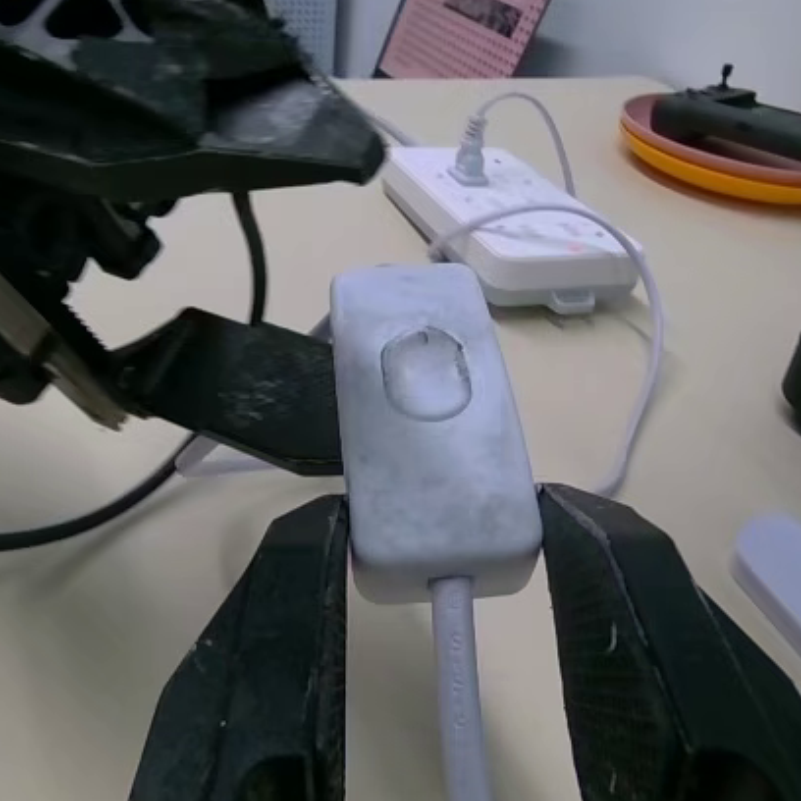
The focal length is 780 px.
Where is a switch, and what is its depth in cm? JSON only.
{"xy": [434, 436], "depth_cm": 10.3}
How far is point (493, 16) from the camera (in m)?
1.059
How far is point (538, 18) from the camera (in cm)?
98.9
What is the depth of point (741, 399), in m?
0.356
